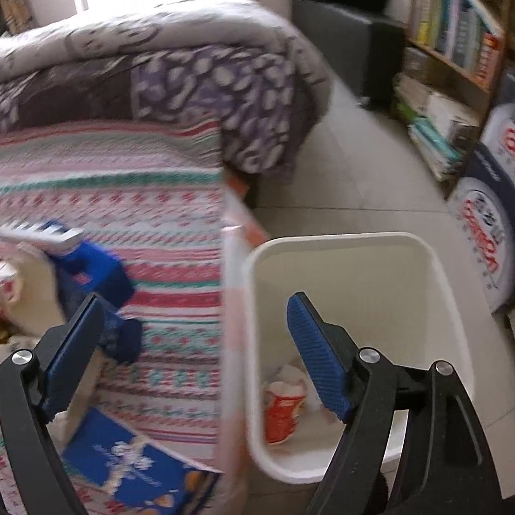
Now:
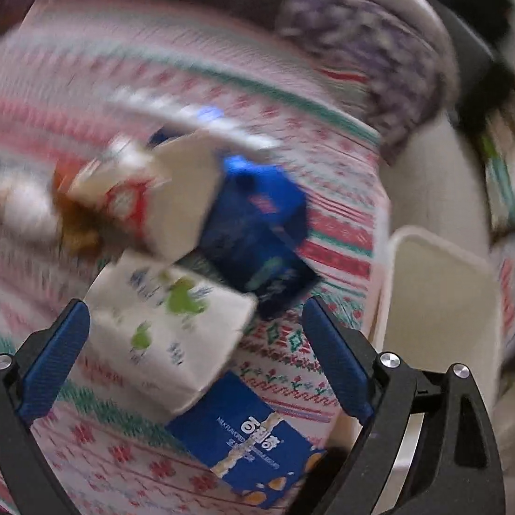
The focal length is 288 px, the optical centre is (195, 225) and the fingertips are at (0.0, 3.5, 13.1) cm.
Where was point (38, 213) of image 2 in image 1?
out of view
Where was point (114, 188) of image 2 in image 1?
out of view
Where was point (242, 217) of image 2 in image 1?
[73, 293]
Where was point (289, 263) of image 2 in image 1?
[110, 320]
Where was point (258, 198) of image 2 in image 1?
[78, 275]
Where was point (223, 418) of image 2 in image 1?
[98, 444]
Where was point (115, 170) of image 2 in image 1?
out of view
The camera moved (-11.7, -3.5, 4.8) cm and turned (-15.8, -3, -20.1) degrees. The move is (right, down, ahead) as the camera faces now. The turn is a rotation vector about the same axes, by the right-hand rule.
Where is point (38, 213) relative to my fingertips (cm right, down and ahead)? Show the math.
In image 1: out of view, so can't triangulate
Depth by eye ≈ 18.3 cm
Right of the camera ≈ -11.2 cm
Down from the camera ≈ -0.9 cm
From the fingertips = (right, down, depth) − fingertips = (-11.2, -0.9, 18.3) − (0.0, 3.5, 13.1) = (-11.2, -4.4, 5.2) cm
Between the fingers? no
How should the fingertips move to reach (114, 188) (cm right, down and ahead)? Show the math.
In image 1: out of view, so can't triangulate
Depth by eye ≈ 14.9 cm
Right of the camera = (x − centre x) × depth / focal length = (114 − 195) × 14.9 / 288 = -4.2 cm
Down from the camera = (y − centre y) × depth / focal length = (188 − 225) × 14.9 / 288 = -1.9 cm
From the fingertips = (right, down, depth) − fingertips = (-4.2, -1.9, 14.9) − (0.0, 3.5, 13.1) = (-4.2, -5.4, 1.8) cm
Between the fingers? no
